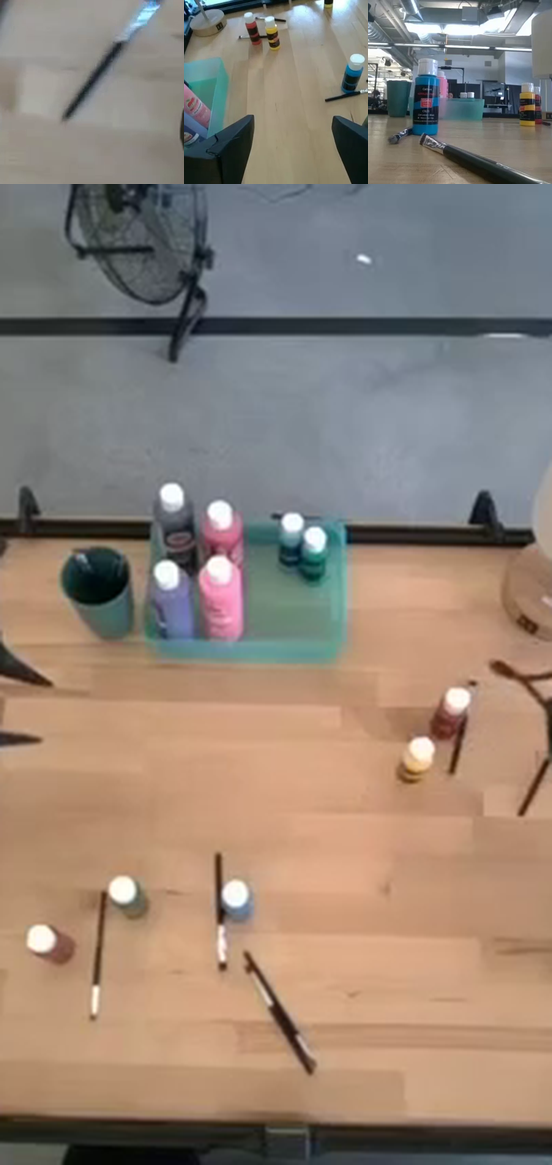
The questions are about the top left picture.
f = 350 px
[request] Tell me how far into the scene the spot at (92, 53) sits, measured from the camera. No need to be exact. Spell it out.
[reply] three hundred two millimetres
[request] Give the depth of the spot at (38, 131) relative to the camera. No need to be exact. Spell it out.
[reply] three hundred thirteen millimetres
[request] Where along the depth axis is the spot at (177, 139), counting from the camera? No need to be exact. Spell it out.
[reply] three hundred six millimetres
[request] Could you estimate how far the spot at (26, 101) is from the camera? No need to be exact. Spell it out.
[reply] three hundred ten millimetres
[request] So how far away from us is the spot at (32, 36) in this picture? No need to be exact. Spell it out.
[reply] three hundred three millimetres
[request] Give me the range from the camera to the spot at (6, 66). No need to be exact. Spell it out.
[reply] three hundred eight millimetres
